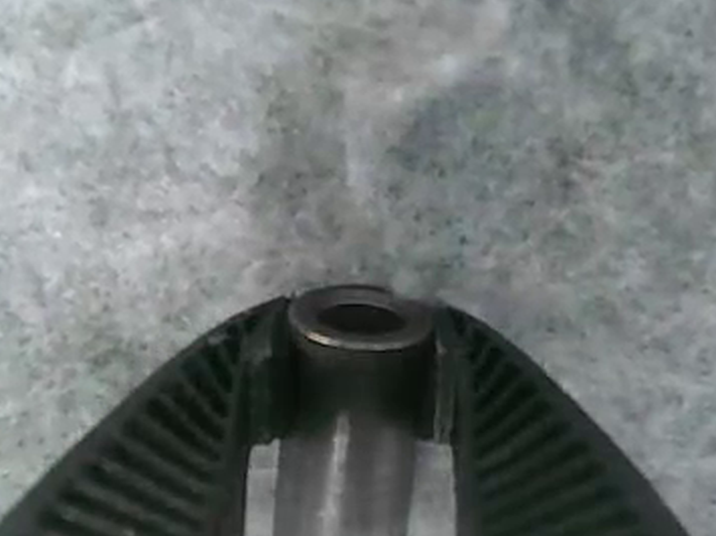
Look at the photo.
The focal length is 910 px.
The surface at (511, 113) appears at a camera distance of 11.6cm.
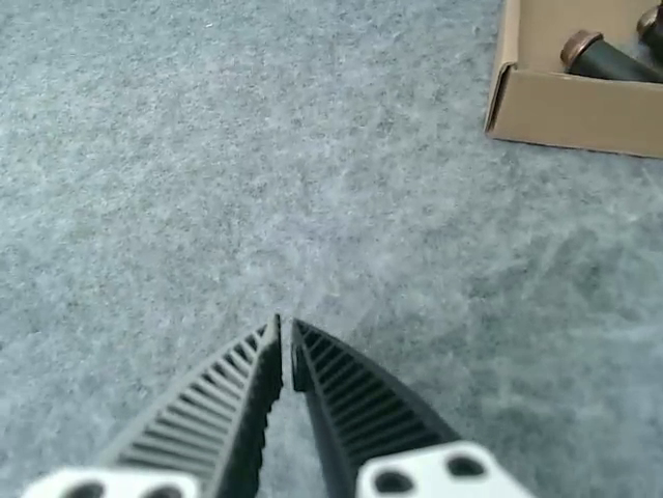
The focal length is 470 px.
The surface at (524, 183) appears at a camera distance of 20.9cm.
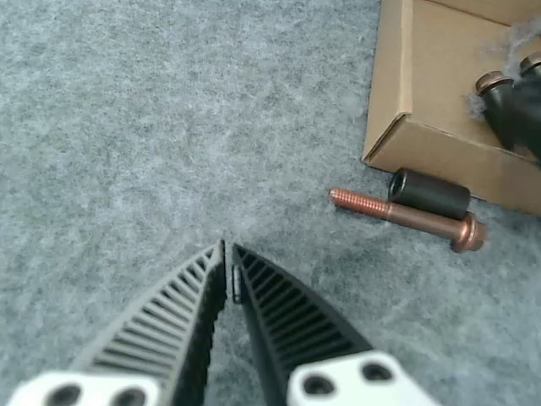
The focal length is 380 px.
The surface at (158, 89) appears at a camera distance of 20.7cm.
